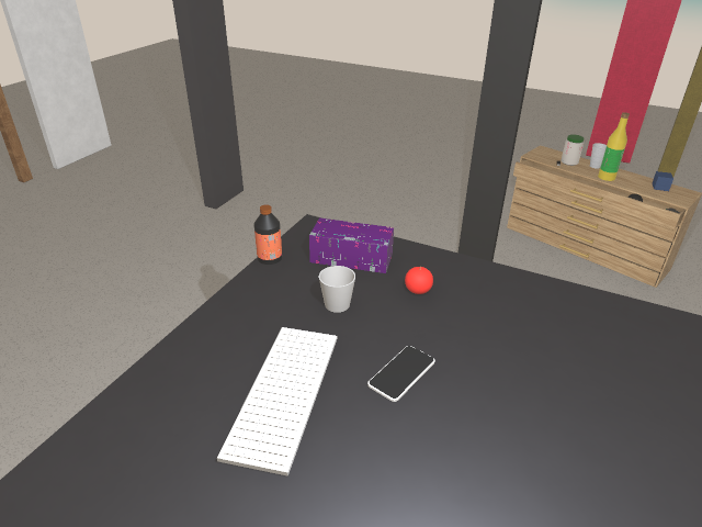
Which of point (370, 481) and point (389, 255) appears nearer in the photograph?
point (370, 481)

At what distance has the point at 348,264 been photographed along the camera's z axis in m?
1.46

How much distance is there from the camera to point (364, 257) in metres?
1.44

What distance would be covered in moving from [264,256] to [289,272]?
81mm

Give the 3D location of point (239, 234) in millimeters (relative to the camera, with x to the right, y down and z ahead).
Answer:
(-584, -152, 2863)

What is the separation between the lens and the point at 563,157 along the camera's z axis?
2.64 metres

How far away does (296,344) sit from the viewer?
1195mm

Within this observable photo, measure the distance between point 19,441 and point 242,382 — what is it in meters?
1.13

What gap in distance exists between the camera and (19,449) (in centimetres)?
175.1

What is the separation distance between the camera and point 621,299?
4.491ft

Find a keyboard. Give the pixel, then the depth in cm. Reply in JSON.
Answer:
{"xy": [279, 403], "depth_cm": 105.6}

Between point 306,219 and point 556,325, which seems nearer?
point 556,325

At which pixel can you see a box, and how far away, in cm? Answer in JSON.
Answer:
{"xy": [351, 245], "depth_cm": 142.5}

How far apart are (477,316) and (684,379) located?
1.456 ft

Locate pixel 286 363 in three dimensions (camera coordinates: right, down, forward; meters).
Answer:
(-0.135, 0.210, 1.144)

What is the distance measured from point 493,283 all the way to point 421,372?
1.297 feet

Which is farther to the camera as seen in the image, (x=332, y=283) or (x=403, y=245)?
(x=403, y=245)

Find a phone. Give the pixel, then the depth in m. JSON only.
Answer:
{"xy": [400, 373], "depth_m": 1.136}

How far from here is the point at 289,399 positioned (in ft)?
3.51

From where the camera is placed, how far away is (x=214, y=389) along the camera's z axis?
3.631ft

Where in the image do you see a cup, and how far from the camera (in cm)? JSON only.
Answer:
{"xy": [337, 295], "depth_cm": 127.4}
